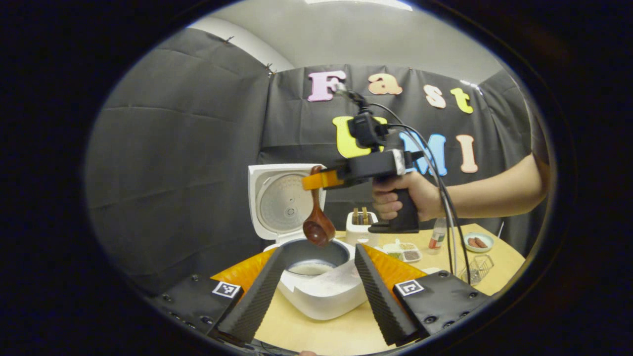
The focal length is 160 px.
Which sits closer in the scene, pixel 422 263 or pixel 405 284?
pixel 405 284

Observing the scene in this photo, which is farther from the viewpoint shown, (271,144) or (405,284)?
(271,144)

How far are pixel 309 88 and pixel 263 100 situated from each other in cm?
37.2

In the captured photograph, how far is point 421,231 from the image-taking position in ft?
2.548

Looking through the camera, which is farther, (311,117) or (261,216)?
(311,117)

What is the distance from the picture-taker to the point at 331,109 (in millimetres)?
997

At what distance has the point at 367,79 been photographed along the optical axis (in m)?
0.933

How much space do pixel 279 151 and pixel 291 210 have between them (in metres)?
0.707

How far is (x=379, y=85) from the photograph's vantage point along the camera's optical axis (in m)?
0.910

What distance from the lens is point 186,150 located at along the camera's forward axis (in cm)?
58.3

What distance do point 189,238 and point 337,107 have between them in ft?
4.233

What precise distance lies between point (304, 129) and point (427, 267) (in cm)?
113.3

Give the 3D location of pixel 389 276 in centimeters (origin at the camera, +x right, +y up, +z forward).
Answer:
(4.9, -7.4, 7.9)

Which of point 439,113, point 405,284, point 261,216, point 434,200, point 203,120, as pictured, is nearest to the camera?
point 405,284

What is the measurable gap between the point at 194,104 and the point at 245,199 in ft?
2.445

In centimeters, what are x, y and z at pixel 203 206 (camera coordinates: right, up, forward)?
(-60.7, -16.0, 67.3)

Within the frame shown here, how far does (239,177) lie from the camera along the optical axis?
0.904 m

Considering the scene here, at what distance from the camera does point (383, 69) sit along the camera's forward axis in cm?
88.8

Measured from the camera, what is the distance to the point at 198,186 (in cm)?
65.5

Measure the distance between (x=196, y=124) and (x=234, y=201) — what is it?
567mm

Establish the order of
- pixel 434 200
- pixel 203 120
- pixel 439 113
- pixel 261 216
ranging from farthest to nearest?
pixel 439 113 > pixel 203 120 > pixel 261 216 > pixel 434 200

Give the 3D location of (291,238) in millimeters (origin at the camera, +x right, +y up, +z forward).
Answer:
(-84, -221, 486)

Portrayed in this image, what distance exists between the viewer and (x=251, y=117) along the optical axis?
3.164ft
